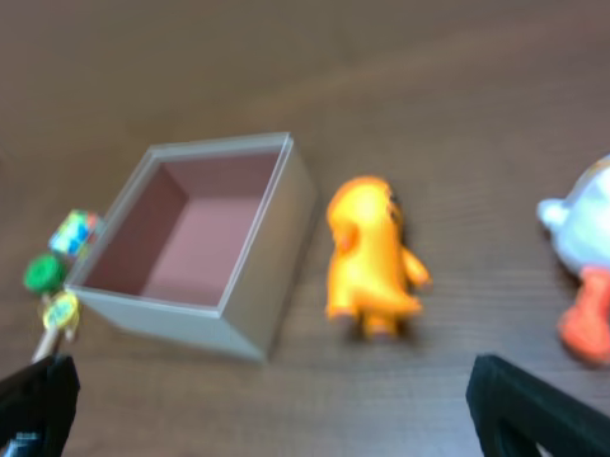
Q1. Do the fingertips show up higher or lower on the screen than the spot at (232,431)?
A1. higher

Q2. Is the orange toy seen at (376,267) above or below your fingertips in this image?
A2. above

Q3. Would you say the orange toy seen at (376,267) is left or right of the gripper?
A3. right

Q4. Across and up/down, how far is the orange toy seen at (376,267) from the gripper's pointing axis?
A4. right 0.082 meters / down 0.088 meters

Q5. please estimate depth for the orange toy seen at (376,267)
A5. 0.315 meters

